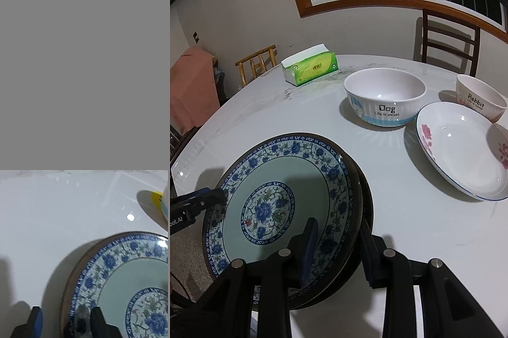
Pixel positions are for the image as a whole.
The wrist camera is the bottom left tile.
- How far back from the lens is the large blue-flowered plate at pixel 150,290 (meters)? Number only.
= 0.17
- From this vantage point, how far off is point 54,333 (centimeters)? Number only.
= 13
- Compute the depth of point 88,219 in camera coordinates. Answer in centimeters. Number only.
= 22
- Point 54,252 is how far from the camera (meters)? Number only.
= 0.18
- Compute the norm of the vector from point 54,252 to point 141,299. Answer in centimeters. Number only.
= 10
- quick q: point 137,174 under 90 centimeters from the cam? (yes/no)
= Yes
